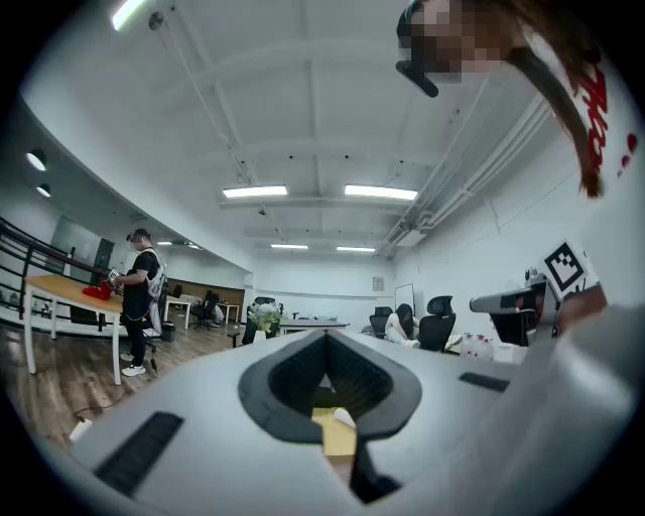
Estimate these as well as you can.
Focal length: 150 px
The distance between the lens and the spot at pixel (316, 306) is 5.40 m.
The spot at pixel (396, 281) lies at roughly 5.34 m from the camera.
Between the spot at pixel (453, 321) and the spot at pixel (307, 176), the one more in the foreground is the spot at pixel (453, 321).
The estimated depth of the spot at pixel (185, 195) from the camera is 2.49 m.
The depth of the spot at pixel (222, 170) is 2.67 m.
